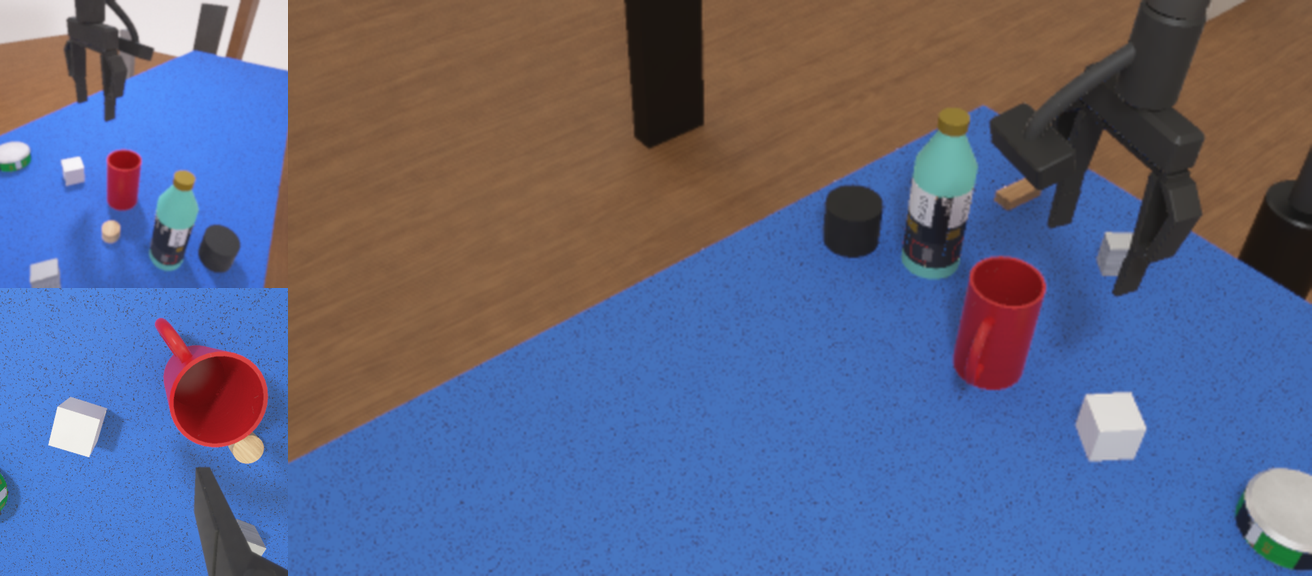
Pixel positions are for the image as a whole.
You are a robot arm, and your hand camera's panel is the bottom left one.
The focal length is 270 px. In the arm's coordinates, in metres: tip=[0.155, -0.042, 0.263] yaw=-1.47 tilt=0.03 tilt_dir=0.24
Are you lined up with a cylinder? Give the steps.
Cylinder: pixel (248, 449)
Spot straight below the gripper: (131, 394)
Offset right in the image ≈ 0.128 m
Offset up in the image ≈ -0.059 m
Image right, in the arm's axes = (cos(yaw), sin(yaw)) = (cos(-1.47), sin(-1.47)) = (0.101, -0.995)
Image up, in the arm's axes = (-sin(yaw), cos(yaw)) = (0.995, 0.101)
Move = offset right × image right + offset up × image up = 0.128 × (0.101, -0.995) + (-0.059) × (0.995, 0.101) = (-0.046, -0.133) m
Target = tip + move = (0.155, -0.042) + (-0.046, -0.133) = (0.109, -0.175) m
Length of the move = √((-0.046)² + (-0.133)²) = 0.141 m
Lined up (within 0.02 m)? 0.141 ≥ 0.02, so no
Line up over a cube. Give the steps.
Cube: pixel (76, 426)
Spot straight below the gripper: (131, 394)
Offset right in the image ≈ -0.050 m
Offset up in the image ≈ -0.022 m
Image right, in the arm's axes = (cos(yaw), sin(yaw)) = (cos(-1.47), sin(-1.47)) = (0.101, -0.995)
Image up, in the arm's axes = (-sin(yaw), cos(yaw)) = (0.995, 0.101)
Move = offset right × image right + offset up × image up = -0.050 × (0.101, -0.995) + (-0.022) × (0.995, 0.101) = (-0.027, 0.048) m
Target = tip + move = (0.155, -0.042) + (-0.027, 0.048) = (0.128, 0.006) m
Length of the move = √((-0.027)² + 0.048²) = 0.055 m
Lined up to begin with (within 0.02 m)? 0.055 ≥ 0.02, so no
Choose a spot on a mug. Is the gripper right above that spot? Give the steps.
Mug: pixel (211, 391)
Spot straight below the gripper: (131, 394)
Offset right in the image ≈ 0.089 m
Offset up in the image ≈ 0.002 m
Image right, in the arm's axes = (cos(yaw), sin(yaw)) = (cos(-1.47), sin(-1.47)) = (0.101, -0.995)
Image up, in the arm's axes = (-sin(yaw), cos(yaw)) = (0.995, 0.101)
Move = offset right × image right + offset up × image up = 0.089 × (0.101, -0.995) + 0.002 × (0.995, 0.101) = (0.011, -0.088) m
Target = tip + move = (0.155, -0.042) + (0.011, -0.088) = (0.166, -0.130) m
Length of the move = √(0.011² + (-0.088)²) = 0.089 m
Lined up (within 0.02 m)? 0.089 ≥ 0.02, so no
